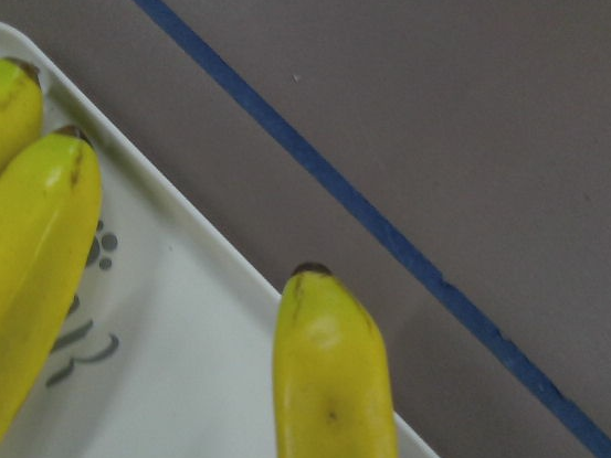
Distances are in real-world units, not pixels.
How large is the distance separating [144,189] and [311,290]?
0.10 metres

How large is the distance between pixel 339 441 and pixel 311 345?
2.4 cm

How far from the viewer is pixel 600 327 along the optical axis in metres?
0.22

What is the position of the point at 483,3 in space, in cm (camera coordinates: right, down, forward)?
(8.8, -11.2, 26.0)

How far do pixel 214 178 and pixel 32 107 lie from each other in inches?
2.88

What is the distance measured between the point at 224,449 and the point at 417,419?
0.08 meters

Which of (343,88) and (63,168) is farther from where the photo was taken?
(343,88)

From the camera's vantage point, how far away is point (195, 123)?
0.23 m

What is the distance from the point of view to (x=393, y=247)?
22.1cm

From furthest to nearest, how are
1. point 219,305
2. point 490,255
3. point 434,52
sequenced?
point 434,52, point 490,255, point 219,305

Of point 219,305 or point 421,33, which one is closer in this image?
point 219,305

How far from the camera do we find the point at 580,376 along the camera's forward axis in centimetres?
21.5

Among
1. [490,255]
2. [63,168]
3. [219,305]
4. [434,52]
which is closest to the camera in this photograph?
[63,168]

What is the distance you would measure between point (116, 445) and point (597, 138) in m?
0.25

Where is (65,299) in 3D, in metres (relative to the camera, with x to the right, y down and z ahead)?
(-0.084, 0.025, 0.178)

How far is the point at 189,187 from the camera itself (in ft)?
0.71

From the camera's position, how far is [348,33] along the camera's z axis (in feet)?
0.81

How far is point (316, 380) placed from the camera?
0.13 m

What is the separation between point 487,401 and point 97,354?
0.511 feet

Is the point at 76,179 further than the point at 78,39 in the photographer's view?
No

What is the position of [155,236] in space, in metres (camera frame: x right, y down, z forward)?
(-0.061, 0.003, 0.209)

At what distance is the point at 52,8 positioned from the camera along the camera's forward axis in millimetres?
233

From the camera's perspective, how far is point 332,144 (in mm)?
231
